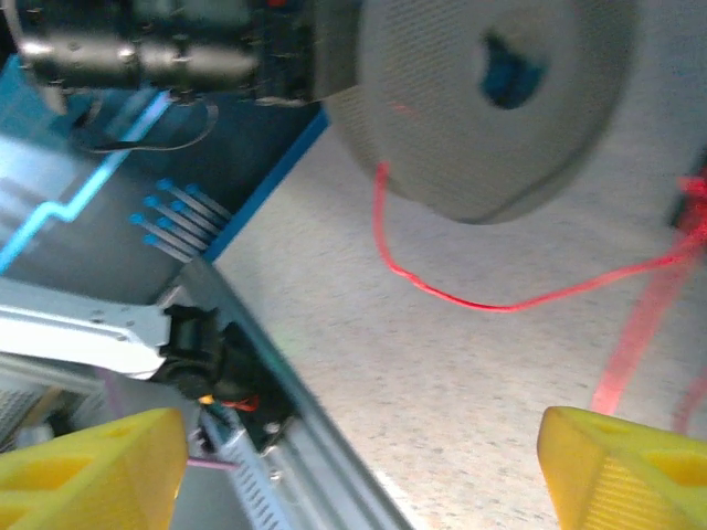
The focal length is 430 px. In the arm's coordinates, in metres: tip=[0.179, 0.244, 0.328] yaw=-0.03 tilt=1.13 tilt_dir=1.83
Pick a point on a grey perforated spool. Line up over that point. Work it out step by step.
Grey perforated spool: at (482, 162)
Where the gripper would land: (585, 518)
Gap right in the image ≈ 0.019 m (measured in the arm's xy plane; from this camera angle, the point appears left of the landing spot)
Gap up in the image ≈ 0.175 m
Image right, in the arm's axes = (cos(yaw), sin(yaw)) = (cos(-0.03), sin(-0.03)) = (1.000, -0.030)
Image up, in the arm's axes = (-sin(yaw), cos(yaw)) = (0.030, 1.000)
Move = gap right * image right + gap up * image up = 0.019 * (1.000, -0.030) + 0.175 * (0.030, 1.000) = (0.024, 0.174) m
Goal = tip + move = (0.179, 0.244) + (0.024, 0.174) = (0.203, 0.418) m
Distance to move = sqrt(0.024^2 + 0.174^2) = 0.176 m
Already lined up (within 0.02 m)? 0.176 >= 0.02, so no
